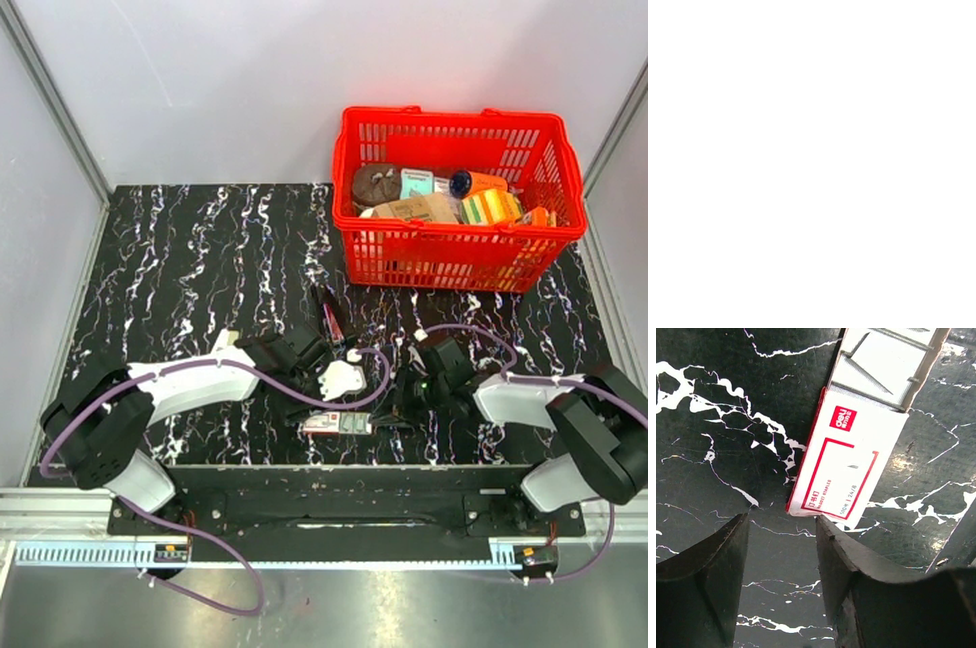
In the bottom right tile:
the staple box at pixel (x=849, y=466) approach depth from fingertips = 1 cm
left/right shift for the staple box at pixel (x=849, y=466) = right: 3 cm
